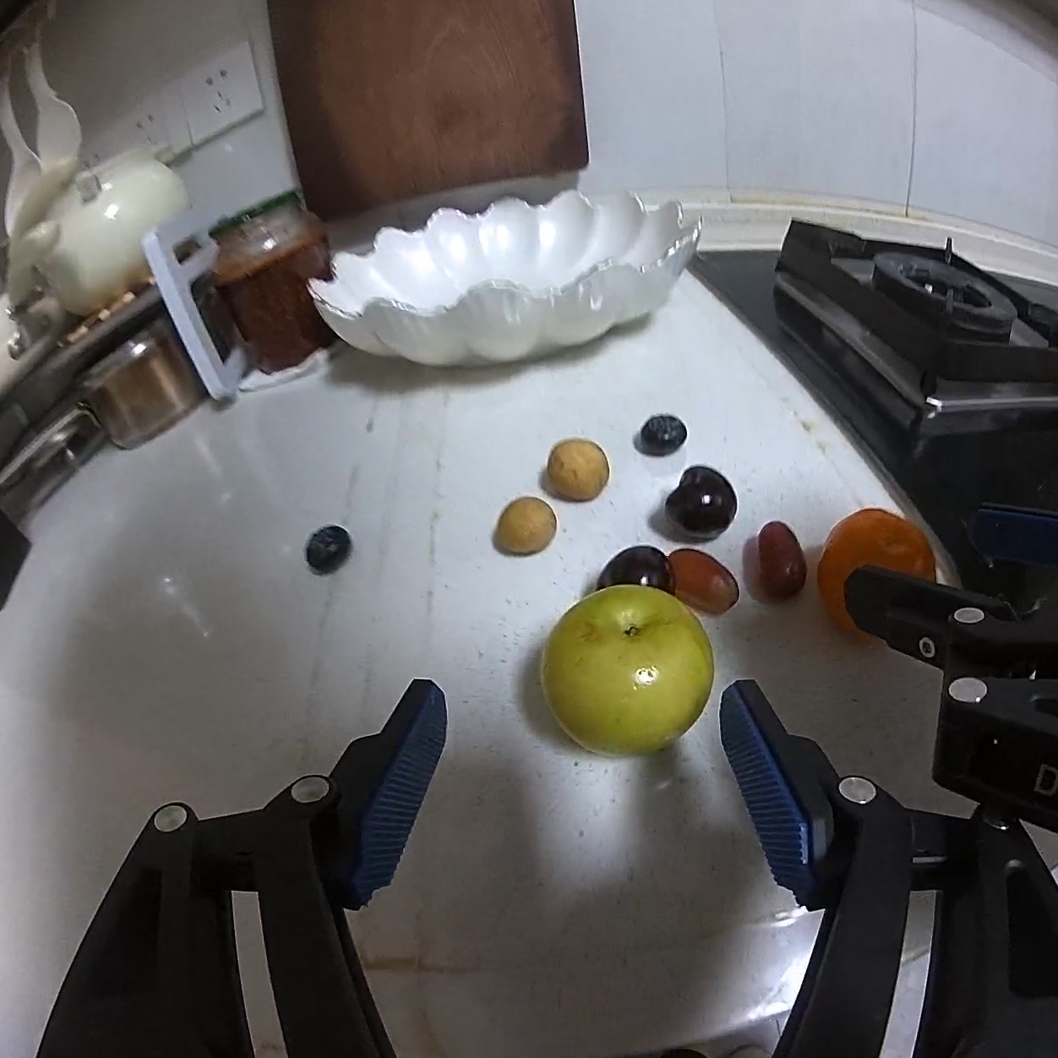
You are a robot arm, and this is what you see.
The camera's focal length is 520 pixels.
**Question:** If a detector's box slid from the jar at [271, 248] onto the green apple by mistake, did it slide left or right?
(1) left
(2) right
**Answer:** 2

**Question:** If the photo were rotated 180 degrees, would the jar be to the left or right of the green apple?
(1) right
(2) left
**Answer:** 1

